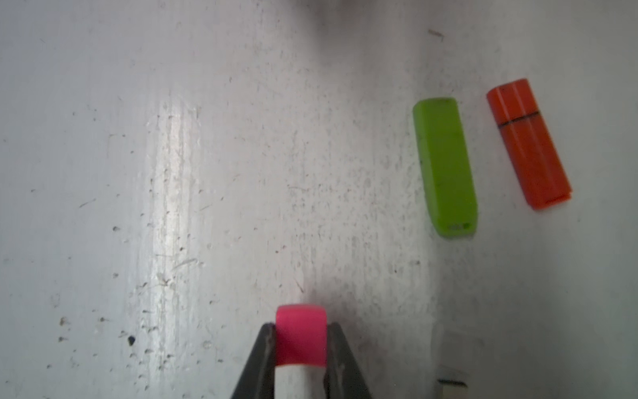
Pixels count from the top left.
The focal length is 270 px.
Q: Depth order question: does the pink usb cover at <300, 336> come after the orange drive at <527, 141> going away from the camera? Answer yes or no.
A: No.
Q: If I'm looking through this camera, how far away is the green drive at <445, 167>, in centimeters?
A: 12.3cm.
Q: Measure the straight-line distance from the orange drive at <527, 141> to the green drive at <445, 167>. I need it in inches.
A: 1.6in.
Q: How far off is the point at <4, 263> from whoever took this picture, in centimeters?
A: 11.3cm.
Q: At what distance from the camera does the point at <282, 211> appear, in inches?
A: 4.9in.
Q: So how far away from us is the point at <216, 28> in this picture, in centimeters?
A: 12.8cm.
